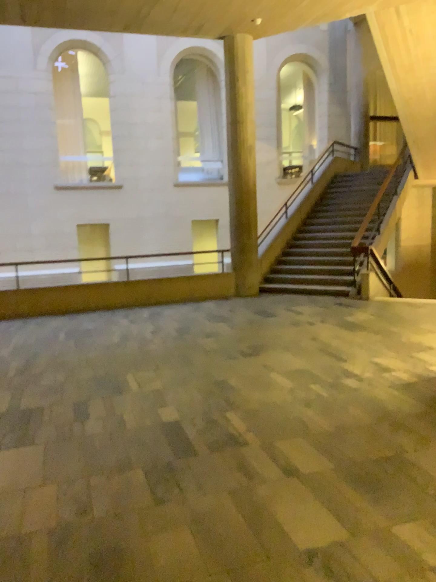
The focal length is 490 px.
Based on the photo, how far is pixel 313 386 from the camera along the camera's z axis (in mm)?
4348

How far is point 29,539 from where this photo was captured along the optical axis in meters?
2.38

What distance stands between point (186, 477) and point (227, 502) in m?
0.36

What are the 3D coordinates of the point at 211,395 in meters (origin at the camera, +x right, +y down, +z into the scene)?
(-0.05, 0.96, 4.20)

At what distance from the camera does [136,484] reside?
9.34 ft

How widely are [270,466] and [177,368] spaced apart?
2.09 meters

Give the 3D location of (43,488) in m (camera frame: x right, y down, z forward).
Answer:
(-1.01, 1.19, 2.82)

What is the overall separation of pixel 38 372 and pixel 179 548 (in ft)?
9.93

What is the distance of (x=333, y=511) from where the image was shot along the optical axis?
8.25 ft

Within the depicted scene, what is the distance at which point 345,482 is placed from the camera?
278 cm

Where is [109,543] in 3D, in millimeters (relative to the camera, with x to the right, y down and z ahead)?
(-519, 1242, 2336)

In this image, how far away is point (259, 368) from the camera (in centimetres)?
489

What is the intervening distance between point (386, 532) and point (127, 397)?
2461mm

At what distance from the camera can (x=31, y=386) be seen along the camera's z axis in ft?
14.8

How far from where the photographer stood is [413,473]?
2850 millimetres

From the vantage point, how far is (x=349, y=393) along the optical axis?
163 inches
